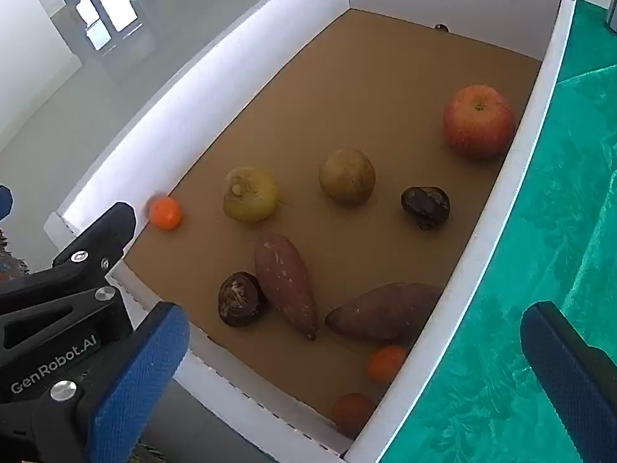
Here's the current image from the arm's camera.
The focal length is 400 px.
Operator: If the robot grabbed the red apple when it meant to grab the yellow-green fruit seen at (251, 193), did it err to the left or right?
[A] right [B] left
Robot: [A]
Operator: Which vertical rule-of-thirds line is the white-walled tray seen at (500, 199) farther from: right or left?
[A] right [B] left
Robot: [B]
Operator: Which way would you flick the yellow-green fruit seen at (251, 193), left or right from the camera's view, to widen its gap to the brown round fruit seen at (347, 177)?
[A] right [B] left
Robot: [B]
Operator: The red apple should sit in the middle of the final image. Adding canvas is not allowed, only trimming: which side, left or right?
[A] right [B] left
Robot: [B]
Operator: If a grasp were aimed at the exact centre of this view, on which side of the white-walled tray seen at (500, 199) would the gripper close, right or left?
[A] left [B] right
Robot: [A]
